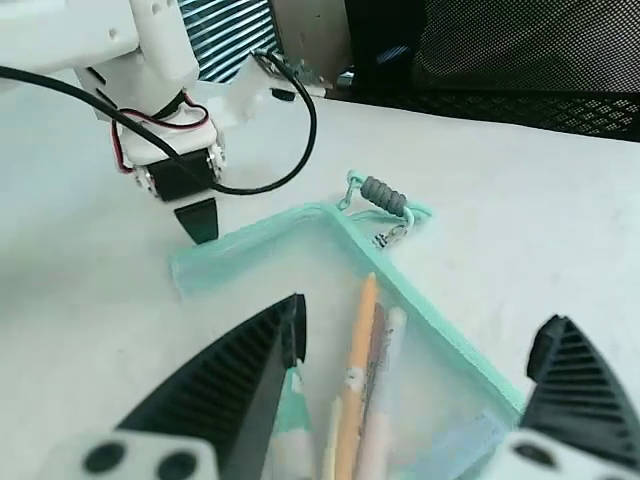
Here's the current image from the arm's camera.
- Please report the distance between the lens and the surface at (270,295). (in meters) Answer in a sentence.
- The surface at (270,295) sits about 0.31 m away.
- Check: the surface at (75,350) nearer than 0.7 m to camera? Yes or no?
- yes
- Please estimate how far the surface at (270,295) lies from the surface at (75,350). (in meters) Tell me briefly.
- Looks like 0.13 m.
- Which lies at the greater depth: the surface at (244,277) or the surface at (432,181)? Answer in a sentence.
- The surface at (432,181) lies farther out.
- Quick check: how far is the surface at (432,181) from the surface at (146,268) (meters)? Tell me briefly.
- roughly 0.24 m
